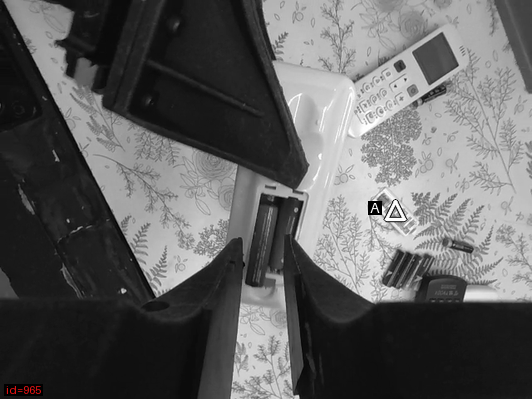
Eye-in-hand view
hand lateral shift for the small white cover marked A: 0.139 meters right
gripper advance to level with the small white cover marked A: 0.138 meters
